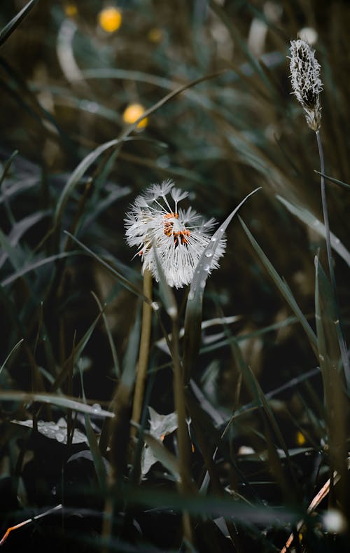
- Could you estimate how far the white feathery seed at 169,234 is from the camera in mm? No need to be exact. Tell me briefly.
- It's 273 millimeters away.
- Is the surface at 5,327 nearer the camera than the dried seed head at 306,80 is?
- No.
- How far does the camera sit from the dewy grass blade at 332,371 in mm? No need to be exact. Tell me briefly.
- Maybe 240 millimeters.
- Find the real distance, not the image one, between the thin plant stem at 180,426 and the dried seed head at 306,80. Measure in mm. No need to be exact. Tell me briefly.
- approx 137 millimeters
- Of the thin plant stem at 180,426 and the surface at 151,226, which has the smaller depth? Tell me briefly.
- The thin plant stem at 180,426.
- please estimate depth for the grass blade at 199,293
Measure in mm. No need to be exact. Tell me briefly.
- 253 millimeters.
